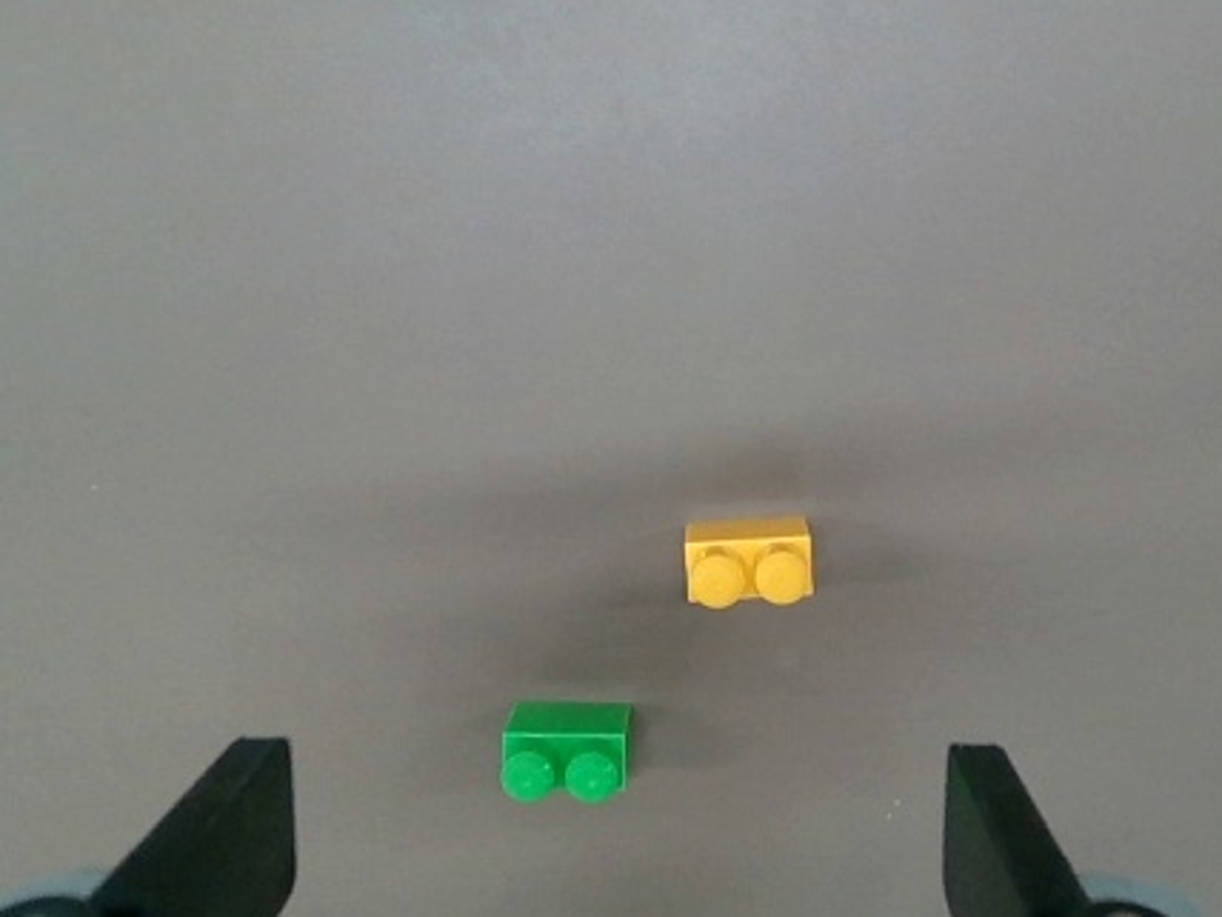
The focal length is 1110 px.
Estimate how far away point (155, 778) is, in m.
0.606
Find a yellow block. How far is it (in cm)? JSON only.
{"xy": [746, 558], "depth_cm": 55.7}
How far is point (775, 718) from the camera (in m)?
0.600
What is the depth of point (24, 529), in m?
0.586
